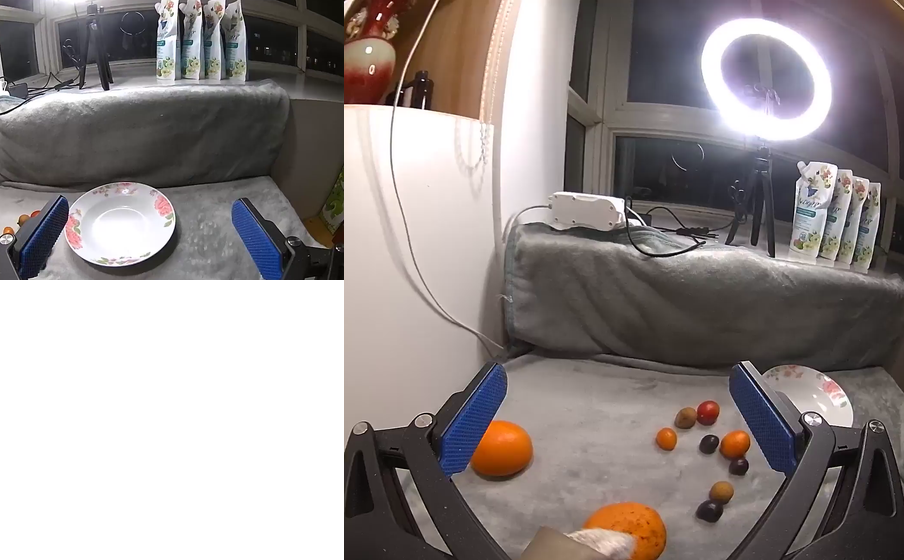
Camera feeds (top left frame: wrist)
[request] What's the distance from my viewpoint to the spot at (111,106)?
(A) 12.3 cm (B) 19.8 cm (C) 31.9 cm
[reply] C
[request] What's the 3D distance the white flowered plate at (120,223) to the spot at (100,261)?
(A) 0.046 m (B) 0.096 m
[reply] B
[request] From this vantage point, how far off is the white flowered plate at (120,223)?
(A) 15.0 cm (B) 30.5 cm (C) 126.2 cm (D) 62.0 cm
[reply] B
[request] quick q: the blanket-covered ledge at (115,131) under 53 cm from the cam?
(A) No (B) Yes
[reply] B
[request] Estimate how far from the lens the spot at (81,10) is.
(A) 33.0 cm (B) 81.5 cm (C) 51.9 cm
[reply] B
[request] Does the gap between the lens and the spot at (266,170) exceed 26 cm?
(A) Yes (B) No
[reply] A
